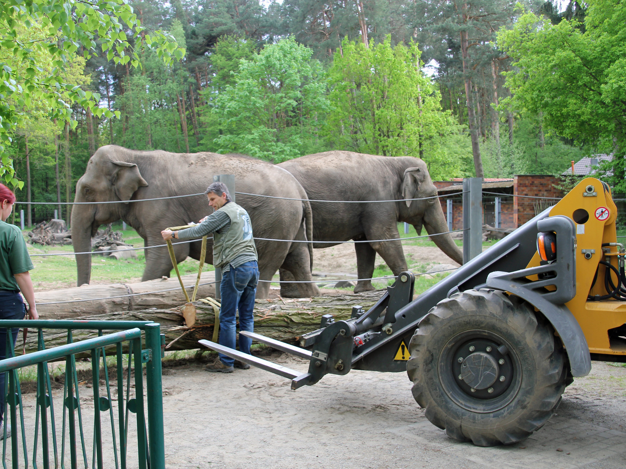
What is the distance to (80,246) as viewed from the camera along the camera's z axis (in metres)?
8.68

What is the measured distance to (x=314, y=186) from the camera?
417 inches

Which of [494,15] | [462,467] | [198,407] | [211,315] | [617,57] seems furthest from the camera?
[494,15]

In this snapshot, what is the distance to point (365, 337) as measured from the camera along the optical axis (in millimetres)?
4601

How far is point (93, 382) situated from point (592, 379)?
4.85 metres

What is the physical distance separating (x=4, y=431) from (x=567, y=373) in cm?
330

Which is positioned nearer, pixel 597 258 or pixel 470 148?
pixel 597 258

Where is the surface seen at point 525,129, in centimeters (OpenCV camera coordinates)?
(1609, -797, 4362)

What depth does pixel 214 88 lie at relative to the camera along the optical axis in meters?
41.1

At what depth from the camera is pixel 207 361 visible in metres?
6.56

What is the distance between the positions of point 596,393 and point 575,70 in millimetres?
15783

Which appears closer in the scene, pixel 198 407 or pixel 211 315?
pixel 198 407

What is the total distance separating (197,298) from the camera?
694 centimetres

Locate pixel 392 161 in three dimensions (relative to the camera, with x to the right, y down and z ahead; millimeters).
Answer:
(1597, -1466, 11568)

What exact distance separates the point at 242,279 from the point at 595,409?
11.0 ft

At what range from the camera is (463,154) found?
39271 mm

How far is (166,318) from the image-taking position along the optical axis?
241 inches

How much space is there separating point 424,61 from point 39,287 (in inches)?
1196

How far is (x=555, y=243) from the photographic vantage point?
3.82m

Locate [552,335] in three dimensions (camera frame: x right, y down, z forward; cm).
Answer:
(156, 66, 376)

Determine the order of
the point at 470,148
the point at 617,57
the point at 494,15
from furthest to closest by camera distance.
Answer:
the point at 470,148 → the point at 494,15 → the point at 617,57

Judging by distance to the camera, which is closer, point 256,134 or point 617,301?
point 617,301

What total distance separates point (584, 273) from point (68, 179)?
4014 cm
